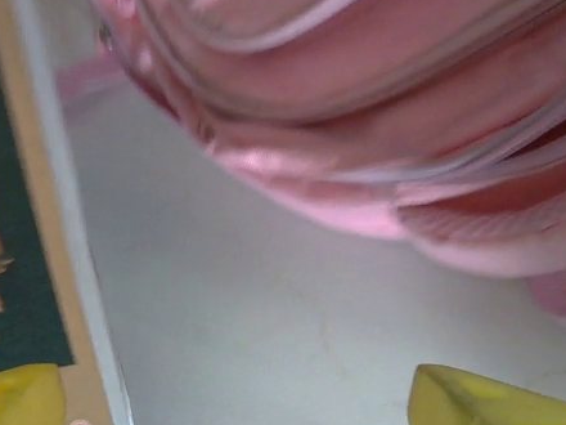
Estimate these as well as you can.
Compared with the spot at pixel (542, 224), is the spot at pixel (202, 116) closer to the camera?
=> Nope
How much is the distance from the spot at pixel (277, 133) to the spot at pixel (202, 116) in m? Just the number.
=> 0.036
Of the spot at pixel (158, 296) and the spot at pixel (529, 321), which sits deeper in the scene?
=> spot at pixel (158, 296)
What is the distance between the camera and the spot at pixel (277, 133) in m? Just the number.
=> 0.184
Give the depth of the spot at pixel (391, 111) relative to the camera. I need it in m. Just the number.
=> 0.172
What depth would a depth sensor at the camera report for the spot at pixel (558, 268) in m? Just the number.
=> 0.164
